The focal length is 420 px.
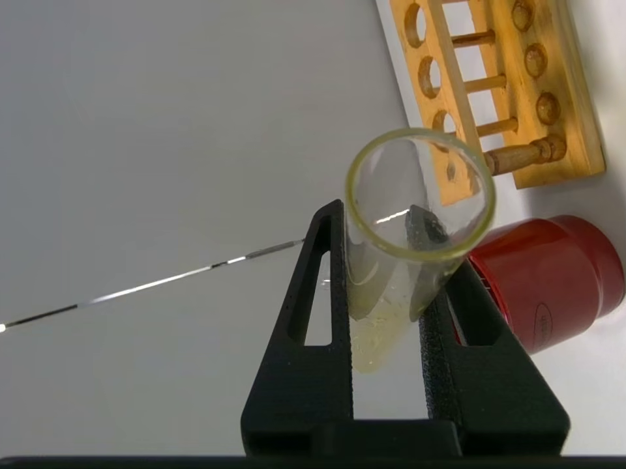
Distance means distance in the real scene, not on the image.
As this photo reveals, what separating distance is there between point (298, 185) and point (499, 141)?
0.635ft

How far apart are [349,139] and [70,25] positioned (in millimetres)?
274

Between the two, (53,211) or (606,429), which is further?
(53,211)

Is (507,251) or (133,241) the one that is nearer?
(507,251)

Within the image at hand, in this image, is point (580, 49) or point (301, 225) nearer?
point (580, 49)

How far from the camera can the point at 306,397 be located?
72 millimetres

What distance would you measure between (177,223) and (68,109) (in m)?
0.138

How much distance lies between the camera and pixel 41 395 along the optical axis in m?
0.386

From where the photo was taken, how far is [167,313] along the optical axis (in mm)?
404

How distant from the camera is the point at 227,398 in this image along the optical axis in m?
0.412

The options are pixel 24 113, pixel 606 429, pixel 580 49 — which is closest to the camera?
pixel 580 49

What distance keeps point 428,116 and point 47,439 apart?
418 mm

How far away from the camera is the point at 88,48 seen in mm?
391

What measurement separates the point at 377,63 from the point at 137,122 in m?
0.246

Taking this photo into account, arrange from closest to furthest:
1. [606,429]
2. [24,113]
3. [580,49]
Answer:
[580,49] < [606,429] < [24,113]

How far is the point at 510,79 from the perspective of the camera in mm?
263

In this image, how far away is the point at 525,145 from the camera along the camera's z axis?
9.20 inches

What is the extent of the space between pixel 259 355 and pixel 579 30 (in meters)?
0.364

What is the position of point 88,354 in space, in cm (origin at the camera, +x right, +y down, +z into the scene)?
(-20.2, 10.8, 39.3)

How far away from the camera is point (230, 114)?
41.3cm

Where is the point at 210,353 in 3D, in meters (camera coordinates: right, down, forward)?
(-0.097, 0.114, 0.410)

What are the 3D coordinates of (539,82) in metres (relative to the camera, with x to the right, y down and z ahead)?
(0.136, -0.092, 0.242)

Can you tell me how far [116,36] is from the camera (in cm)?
39.5
